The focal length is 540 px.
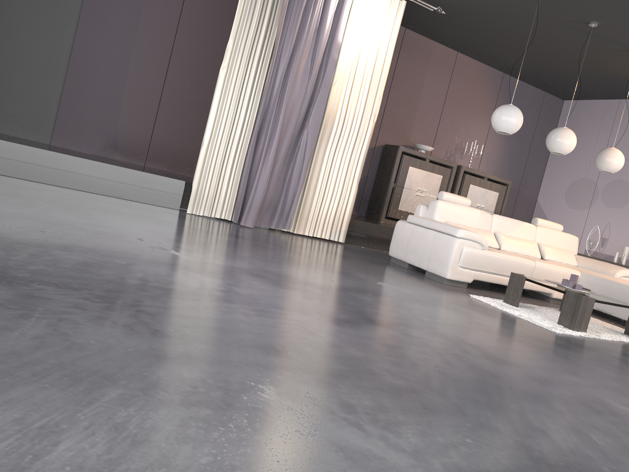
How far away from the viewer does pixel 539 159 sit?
9.20 m

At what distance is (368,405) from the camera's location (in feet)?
5.40

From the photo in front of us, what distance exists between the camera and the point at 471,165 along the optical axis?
28.0 ft

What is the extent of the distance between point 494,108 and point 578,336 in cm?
533

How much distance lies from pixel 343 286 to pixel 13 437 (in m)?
2.63

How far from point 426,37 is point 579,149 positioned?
324 cm

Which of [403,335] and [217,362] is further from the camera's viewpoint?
[403,335]

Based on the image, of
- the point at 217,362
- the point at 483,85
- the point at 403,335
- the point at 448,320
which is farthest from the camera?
the point at 483,85

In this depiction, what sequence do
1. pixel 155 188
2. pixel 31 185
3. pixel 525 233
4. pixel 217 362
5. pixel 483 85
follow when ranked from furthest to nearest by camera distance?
1. pixel 483 85
2. pixel 525 233
3. pixel 155 188
4. pixel 31 185
5. pixel 217 362

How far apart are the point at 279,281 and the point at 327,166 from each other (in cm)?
303

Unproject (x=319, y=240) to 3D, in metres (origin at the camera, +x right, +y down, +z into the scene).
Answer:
(0.05, 0.35, 6.00)

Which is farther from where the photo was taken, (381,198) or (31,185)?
(381,198)

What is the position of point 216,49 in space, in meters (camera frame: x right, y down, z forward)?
(-1.16, -1.88, 6.43)

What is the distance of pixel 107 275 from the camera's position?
236 cm

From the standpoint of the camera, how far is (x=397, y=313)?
3141 millimetres

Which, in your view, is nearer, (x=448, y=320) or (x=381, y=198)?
(x=448, y=320)

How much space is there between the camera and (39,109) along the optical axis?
5.70 metres

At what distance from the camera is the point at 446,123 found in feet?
26.8

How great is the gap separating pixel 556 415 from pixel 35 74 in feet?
18.6

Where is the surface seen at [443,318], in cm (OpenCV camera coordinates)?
(79, 67, 332)

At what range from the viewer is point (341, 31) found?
5683 mm

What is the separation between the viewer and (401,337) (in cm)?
259

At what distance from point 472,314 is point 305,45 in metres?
3.18
